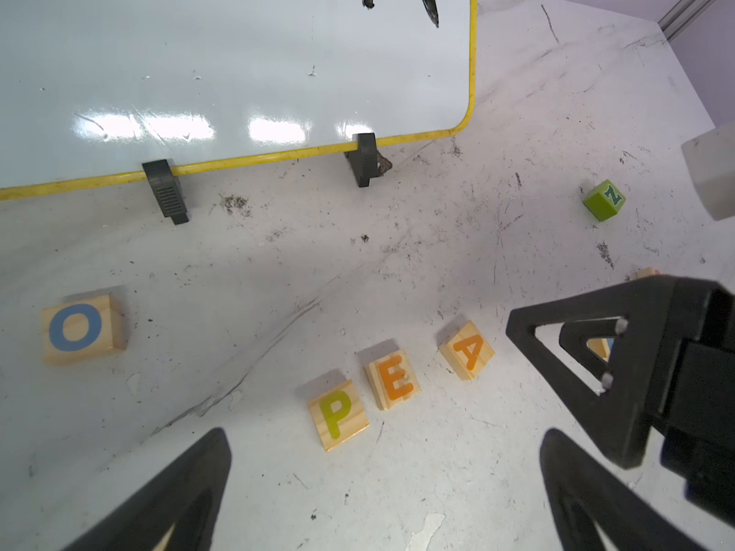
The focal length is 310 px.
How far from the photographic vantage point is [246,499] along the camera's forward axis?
0.185m

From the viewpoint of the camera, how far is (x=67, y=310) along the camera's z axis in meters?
0.182

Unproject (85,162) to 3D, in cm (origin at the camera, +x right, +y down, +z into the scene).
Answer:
(-16.5, -6.2, 19.3)

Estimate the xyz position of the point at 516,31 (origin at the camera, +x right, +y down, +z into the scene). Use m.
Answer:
(0.199, -0.304, 0.394)

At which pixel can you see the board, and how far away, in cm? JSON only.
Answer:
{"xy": [194, 71], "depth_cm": 19.5}

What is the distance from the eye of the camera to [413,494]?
0.203m

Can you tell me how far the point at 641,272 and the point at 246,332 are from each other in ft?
1.254

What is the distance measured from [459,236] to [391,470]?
0.181 meters

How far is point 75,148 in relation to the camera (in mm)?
189

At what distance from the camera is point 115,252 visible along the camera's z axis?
0.687ft

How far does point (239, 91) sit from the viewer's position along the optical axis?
206 millimetres

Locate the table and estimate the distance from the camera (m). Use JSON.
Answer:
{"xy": [289, 267], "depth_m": 0.232}

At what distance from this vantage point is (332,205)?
25.5 cm

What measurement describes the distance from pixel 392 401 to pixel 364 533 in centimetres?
7.4

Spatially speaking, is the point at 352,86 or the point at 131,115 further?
the point at 352,86

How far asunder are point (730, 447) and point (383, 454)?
0.169m

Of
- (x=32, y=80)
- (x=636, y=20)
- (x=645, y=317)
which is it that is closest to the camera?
(x=645, y=317)

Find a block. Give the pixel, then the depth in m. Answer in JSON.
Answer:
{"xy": [466, 349], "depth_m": 0.227}

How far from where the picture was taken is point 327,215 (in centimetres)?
25.1

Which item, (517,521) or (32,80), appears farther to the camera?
(517,521)
